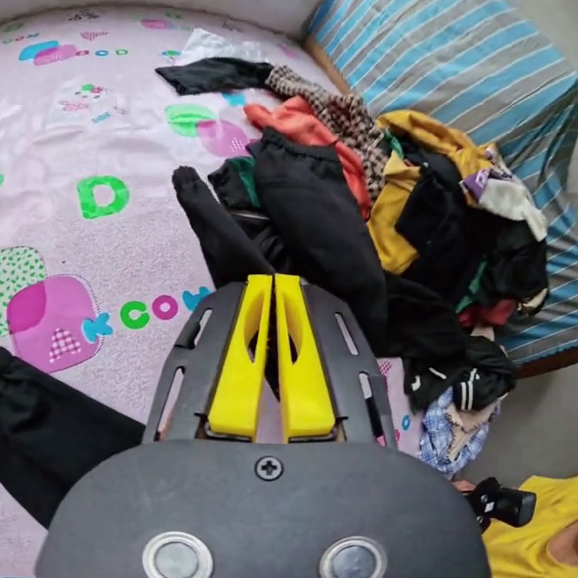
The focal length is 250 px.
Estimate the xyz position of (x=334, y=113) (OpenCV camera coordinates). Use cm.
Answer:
(15.4, -53.9, 65.2)

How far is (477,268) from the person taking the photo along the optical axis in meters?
0.636

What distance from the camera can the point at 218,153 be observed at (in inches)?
19.65

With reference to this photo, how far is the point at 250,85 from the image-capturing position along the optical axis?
26.17 inches

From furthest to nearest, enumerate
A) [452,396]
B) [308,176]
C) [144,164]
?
[452,396] → [308,176] → [144,164]

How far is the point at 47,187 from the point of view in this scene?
0.814 ft

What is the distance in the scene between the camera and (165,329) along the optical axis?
335mm

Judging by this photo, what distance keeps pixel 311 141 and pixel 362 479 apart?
0.684 m

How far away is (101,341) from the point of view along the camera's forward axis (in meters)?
0.278

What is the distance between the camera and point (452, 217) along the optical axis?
560 millimetres

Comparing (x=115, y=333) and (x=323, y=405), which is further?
(x=115, y=333)

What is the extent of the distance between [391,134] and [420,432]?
0.886 m

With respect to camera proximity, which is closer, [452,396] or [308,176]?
[308,176]

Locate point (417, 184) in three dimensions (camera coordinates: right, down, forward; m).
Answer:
(0.319, -0.249, 0.535)

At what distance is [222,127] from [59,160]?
395 millimetres

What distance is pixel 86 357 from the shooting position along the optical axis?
25.9 centimetres

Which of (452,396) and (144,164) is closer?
(144,164)

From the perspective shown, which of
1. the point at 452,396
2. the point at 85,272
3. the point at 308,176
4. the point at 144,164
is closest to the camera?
the point at 85,272

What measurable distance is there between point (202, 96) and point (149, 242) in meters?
0.481

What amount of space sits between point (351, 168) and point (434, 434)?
77.7 cm

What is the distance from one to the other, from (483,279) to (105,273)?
0.931 m

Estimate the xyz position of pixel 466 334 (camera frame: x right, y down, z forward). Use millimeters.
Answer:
(507, 130, 604)

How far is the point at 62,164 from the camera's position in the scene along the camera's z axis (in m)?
0.269
